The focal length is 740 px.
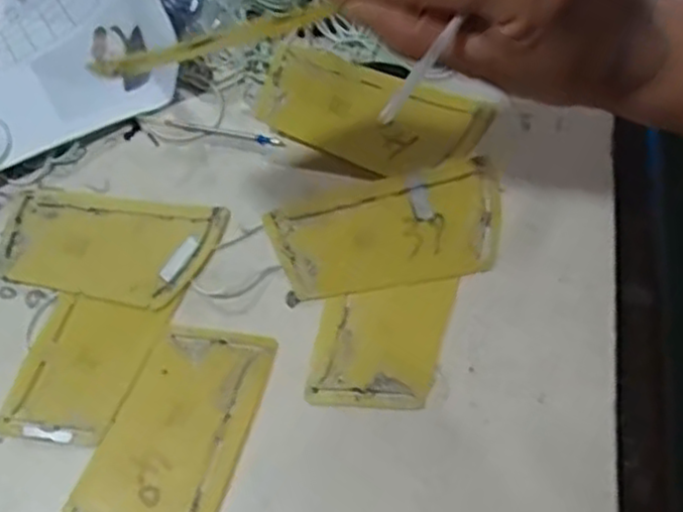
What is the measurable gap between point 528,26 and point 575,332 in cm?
15.3

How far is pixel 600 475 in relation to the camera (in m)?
0.320

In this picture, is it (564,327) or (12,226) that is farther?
(12,226)

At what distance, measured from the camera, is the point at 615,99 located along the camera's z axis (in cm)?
30.9

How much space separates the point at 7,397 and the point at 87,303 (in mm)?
58

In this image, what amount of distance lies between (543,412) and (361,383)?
0.082 metres

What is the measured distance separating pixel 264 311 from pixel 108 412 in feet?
0.288

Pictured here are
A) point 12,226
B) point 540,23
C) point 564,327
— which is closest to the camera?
point 540,23

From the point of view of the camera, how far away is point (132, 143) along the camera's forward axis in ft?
1.376

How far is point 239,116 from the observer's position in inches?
16.71

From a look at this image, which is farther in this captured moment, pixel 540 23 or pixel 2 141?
pixel 2 141

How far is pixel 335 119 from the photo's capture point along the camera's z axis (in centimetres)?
41.5

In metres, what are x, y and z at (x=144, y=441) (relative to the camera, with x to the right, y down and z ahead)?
(-0.090, 0.085, 0.334)

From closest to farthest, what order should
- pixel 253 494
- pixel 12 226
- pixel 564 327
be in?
pixel 253 494 → pixel 564 327 → pixel 12 226

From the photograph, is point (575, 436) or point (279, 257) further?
point (279, 257)

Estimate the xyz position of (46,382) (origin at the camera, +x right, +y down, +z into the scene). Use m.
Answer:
(-0.142, 0.061, 0.348)

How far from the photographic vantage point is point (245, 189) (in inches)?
15.74

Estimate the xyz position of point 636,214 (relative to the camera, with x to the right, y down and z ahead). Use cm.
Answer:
(15.6, -2.2, 39.9)

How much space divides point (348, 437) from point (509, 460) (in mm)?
71

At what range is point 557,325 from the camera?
354mm

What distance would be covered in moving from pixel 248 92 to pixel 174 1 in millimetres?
73

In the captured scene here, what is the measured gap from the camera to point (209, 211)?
0.393m

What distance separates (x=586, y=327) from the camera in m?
0.354
